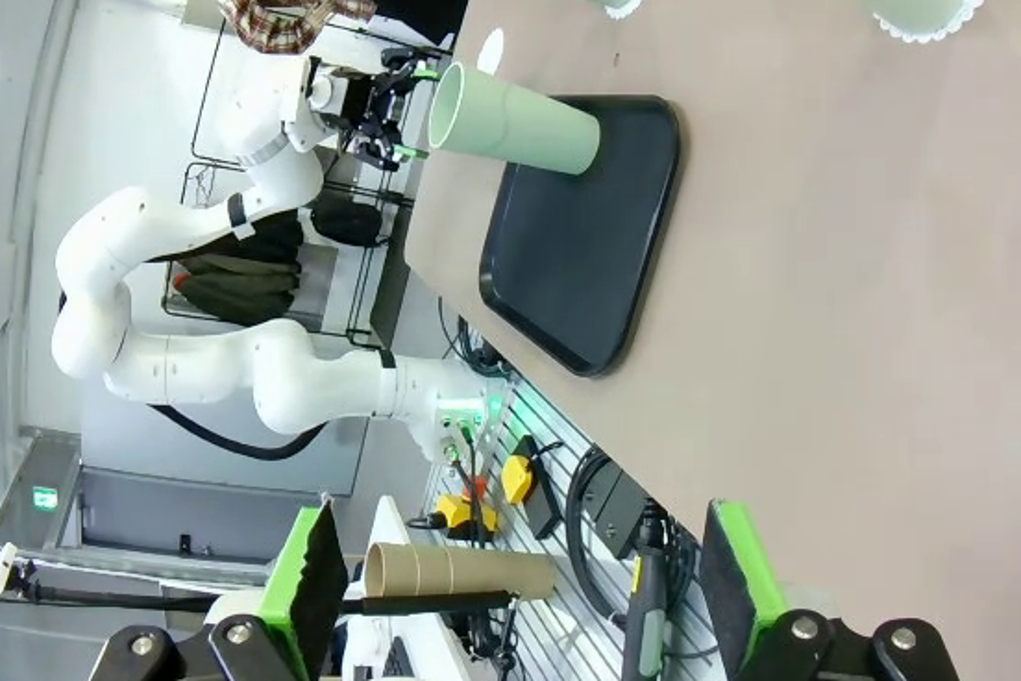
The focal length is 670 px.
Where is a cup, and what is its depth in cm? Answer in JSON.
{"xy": [483, 115], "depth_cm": 58.9}
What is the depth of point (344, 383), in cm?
103.1
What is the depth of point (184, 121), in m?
3.793
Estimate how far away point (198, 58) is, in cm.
368.9
